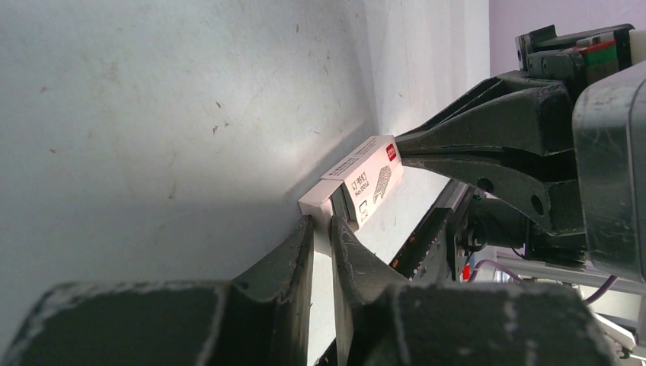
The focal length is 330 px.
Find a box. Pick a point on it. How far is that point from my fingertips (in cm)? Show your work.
Where the fingertips would meet: at (321, 223), depth ≈ 14.9 cm
Box: at (355, 186), depth ≈ 16.0 cm
Ahead = object depth - fingertip depth = 16.0 - 14.9 = 1.1 cm
Right of the fingertips ≈ 1.7 cm
Down from the fingertips ≈ -1.7 cm
Distance = sqrt(ahead^2 + right^2 + down^2) = sqrt(1.1^2 + 1.7^2 + (-1.7)^2) = 2.6 cm
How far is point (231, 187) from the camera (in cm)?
11.7
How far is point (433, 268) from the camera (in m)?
0.328
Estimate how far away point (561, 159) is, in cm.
12.1
